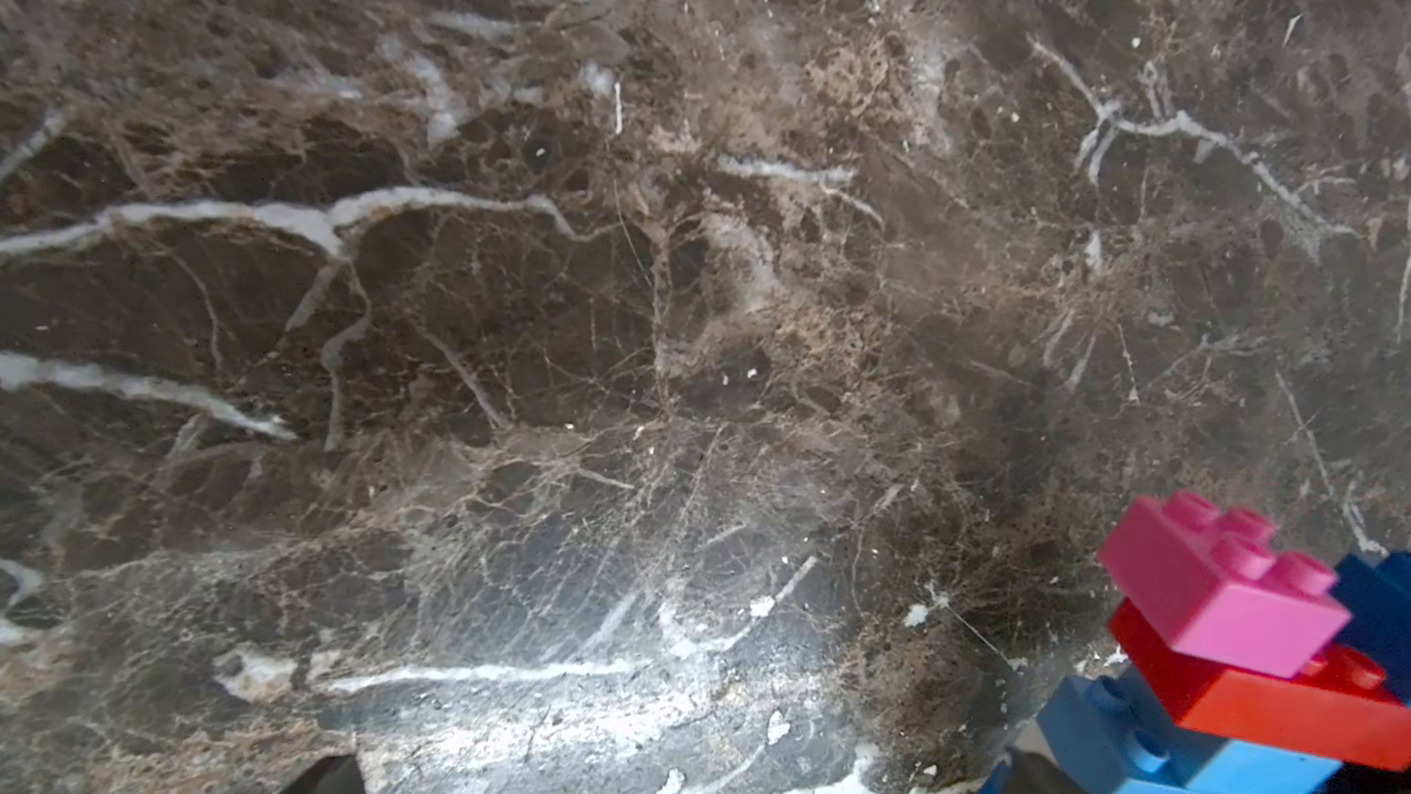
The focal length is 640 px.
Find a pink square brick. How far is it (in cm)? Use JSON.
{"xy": [1241, 607], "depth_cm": 13.4}
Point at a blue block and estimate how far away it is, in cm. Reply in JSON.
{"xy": [1108, 753], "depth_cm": 17.1}
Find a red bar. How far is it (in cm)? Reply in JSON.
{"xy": [1329, 713], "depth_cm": 14.8}
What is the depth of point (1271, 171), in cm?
28.2
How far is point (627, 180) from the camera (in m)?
0.178
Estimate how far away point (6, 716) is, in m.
0.138
